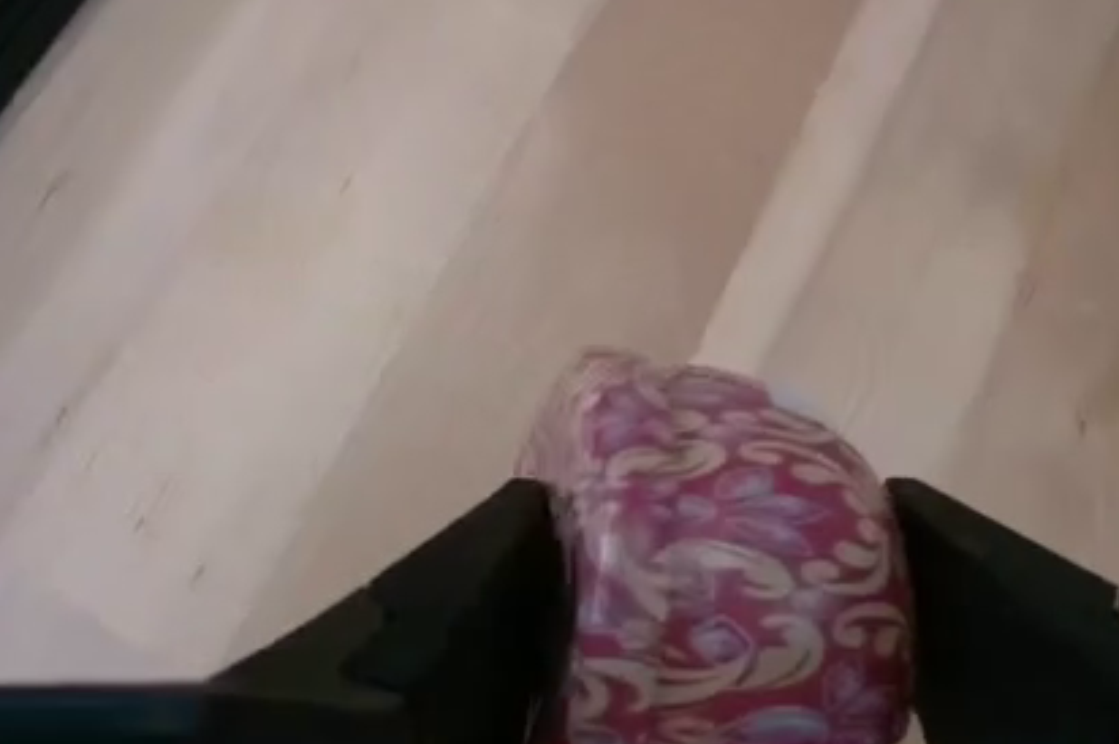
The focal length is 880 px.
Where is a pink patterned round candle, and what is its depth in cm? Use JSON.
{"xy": [726, 720], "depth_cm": 8.2}
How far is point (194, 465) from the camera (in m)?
0.143
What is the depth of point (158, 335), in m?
0.149
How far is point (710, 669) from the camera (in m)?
0.082
